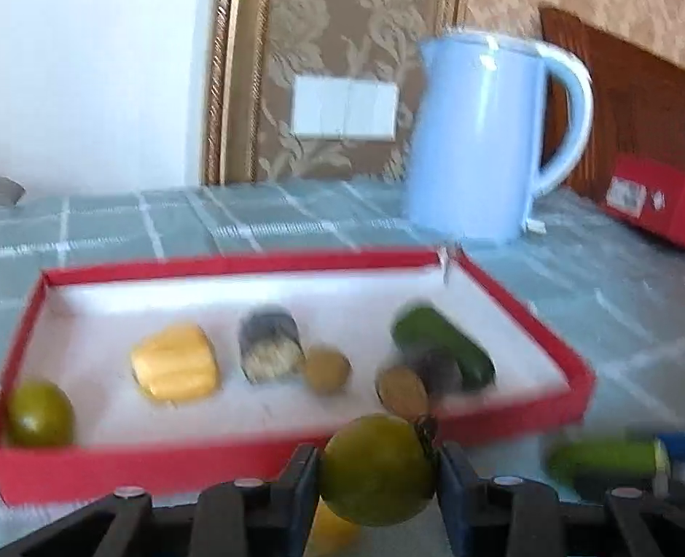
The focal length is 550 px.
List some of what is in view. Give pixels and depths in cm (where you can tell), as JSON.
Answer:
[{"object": "small brown fruit", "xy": [328, 369], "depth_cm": 29.5}, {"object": "green tomato", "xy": [377, 468], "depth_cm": 13.1}, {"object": "red tray", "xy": [239, 469]}, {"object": "cucumber", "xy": [443, 344], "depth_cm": 31.2}]

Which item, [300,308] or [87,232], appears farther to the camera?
[87,232]

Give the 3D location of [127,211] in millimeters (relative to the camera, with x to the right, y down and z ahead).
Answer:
(-236, -76, 566)

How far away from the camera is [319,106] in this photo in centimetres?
78.2

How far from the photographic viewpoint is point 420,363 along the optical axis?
28.3 centimetres

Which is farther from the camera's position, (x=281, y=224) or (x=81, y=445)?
(x=281, y=224)

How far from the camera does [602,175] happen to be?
0.993m

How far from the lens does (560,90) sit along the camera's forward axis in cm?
93.8

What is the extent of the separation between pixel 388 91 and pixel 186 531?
0.816 meters

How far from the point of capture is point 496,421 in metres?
0.260

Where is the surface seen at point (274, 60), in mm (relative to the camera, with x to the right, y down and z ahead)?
(-99, -308, 725)

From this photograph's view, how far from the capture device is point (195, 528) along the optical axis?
0.080m

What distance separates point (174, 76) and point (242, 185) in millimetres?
223

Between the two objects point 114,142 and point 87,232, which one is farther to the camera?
point 114,142

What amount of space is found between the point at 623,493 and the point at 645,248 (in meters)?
0.694

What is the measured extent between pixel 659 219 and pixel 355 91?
482mm

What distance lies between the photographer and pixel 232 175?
75.5cm

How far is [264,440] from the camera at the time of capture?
217 mm
